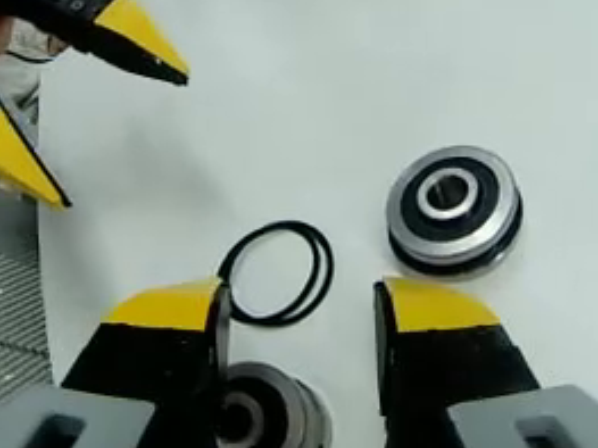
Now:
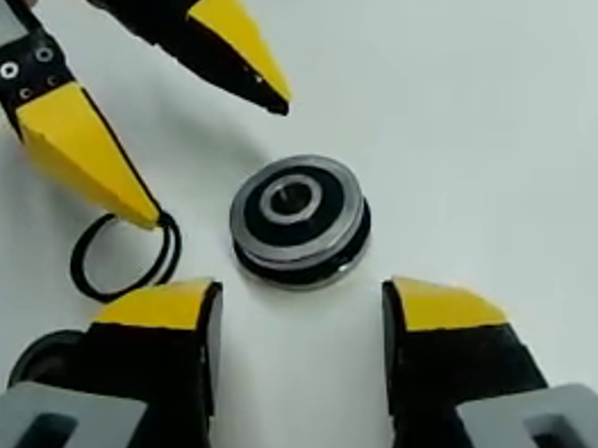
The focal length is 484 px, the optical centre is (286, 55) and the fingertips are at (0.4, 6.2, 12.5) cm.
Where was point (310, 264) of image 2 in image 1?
[469, 257]
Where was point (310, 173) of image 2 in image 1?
[463, 165]
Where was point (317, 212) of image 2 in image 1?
[475, 205]
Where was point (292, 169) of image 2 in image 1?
[444, 162]
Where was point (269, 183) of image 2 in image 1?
[423, 177]
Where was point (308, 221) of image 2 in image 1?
[467, 215]
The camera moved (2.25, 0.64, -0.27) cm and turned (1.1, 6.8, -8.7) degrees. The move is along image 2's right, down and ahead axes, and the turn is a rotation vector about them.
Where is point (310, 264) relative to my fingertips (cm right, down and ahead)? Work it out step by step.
Match in image 1: (469, 257)
Lens distortion: too large to triangulate
Depth ≈ 12.8 cm
Right of the camera ≈ 0.7 cm
Down from the camera ≈ 5.9 cm
Offset = (right, down, depth) - fingertips = (0.7, 5.9, 12.8) - (0.4, 6.2, 12.5) = (0.3, -0.3, 0.3) cm
Would closing now pinch that exact spot? yes
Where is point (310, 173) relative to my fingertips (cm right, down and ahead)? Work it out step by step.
Match in image 1: (463, 165)
Lens distortion: too large to triangulate
Depth ≈ 14.8 cm
Right of the camera = (x - centre x) * depth / focal length = (310 - 286) * 14.8 / 484 = 0.7 cm
Down from the camera = (y - centre y) * depth / focal length = (173 - 55) * 14.8 / 484 = 3.6 cm
Offset = (right, down, depth) - fingertips = (0.7, 3.6, 14.8) - (0.4, 6.2, 12.5) = (0.3, -2.6, 2.3) cm
Would closing now pinch that exact spot? no
